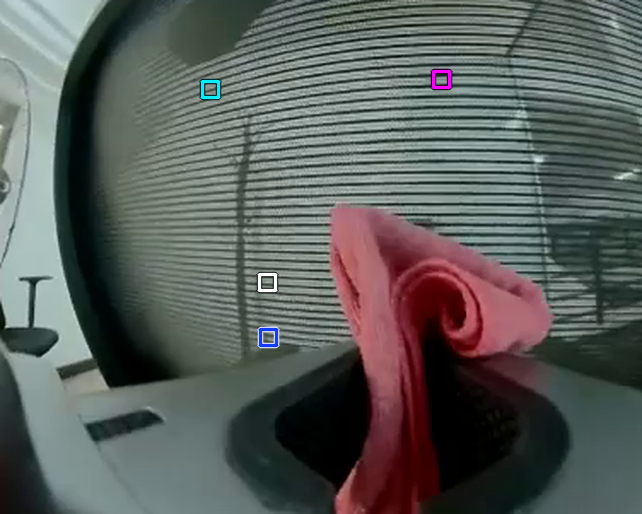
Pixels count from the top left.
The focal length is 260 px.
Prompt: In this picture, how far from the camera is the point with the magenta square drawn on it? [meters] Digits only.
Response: 1.27

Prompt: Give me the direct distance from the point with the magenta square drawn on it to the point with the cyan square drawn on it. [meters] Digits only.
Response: 1.79

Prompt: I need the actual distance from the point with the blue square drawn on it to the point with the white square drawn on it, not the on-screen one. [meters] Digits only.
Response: 0.35

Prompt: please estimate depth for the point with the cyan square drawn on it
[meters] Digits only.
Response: 1.87

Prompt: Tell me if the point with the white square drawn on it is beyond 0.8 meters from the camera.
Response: yes

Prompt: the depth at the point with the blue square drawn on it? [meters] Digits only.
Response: 1.72

